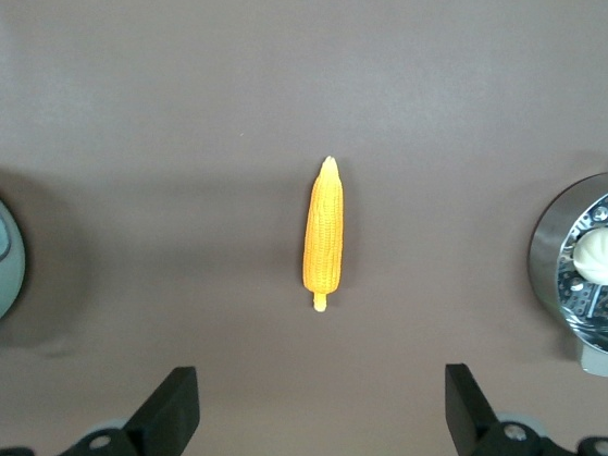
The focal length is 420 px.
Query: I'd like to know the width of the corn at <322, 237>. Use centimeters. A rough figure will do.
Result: Maybe 5 cm.
